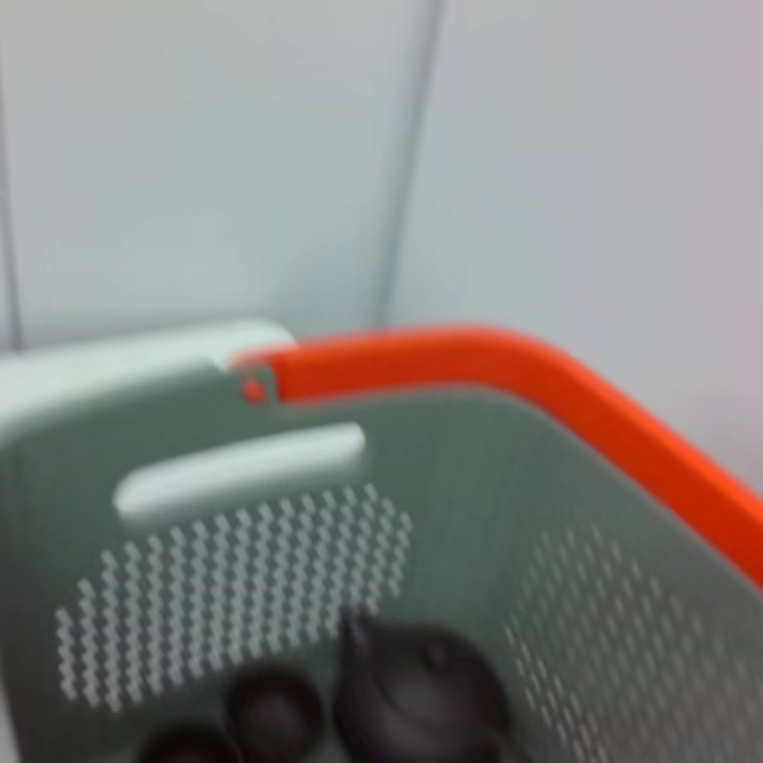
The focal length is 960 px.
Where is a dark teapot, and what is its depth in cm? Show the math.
Pixel: (418, 698)
Opposite edges: (336, 689), (503, 689)
Apparent span = 503 − 336 = 167 px
Physical span ≈ 7.7 cm
Distance = focal length × physical span ÷ apparent span = 960 × 7.7 ÷ 167 = 44.3 cm
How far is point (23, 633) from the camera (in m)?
0.372
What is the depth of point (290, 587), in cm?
45.2
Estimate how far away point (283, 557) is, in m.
0.438
